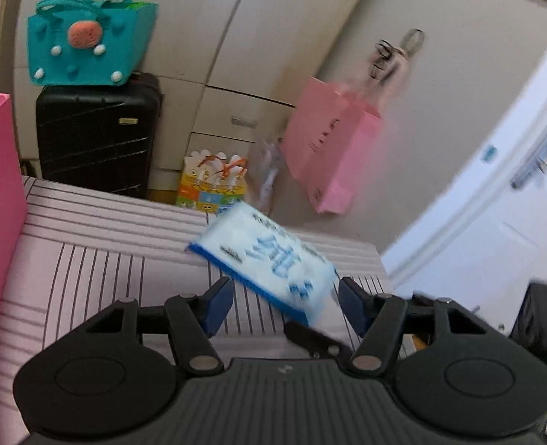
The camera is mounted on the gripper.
camera range to the pack located at (268, 259) (cm) ... 23.7
depth reading for the spot at pixel (392, 257) (cm) ... 56.3
proximity winner the spot at pixel (448, 186) vs the spot at pixel (79, 312) ... spot at pixel (79, 312)
farther from camera (the spot at pixel (397, 52) vs the spot at pixel (178, 315)) ... spot at pixel (397, 52)
farther from viewpoint the spot at pixel (364, 357) vs the spot at pixel (83, 219) ... spot at pixel (83, 219)
estimated 3D distance, the pack located at (268, 259) to the spot at pixel (448, 186) (cm) ... 37.8
the spot at pixel (364, 357) to the spot at pixel (392, 257) straight line (cm) ... 55.5
line length the spot at pixel (397, 52) to the spot at pixel (83, 219) (cm) ... 67.0
